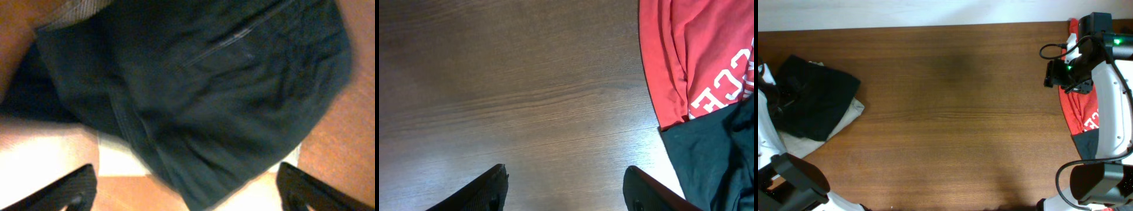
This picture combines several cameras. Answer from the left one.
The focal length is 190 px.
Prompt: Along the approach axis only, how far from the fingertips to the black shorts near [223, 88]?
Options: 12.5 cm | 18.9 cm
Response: 18.9 cm

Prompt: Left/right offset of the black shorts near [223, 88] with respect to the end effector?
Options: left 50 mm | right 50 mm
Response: right 50 mm

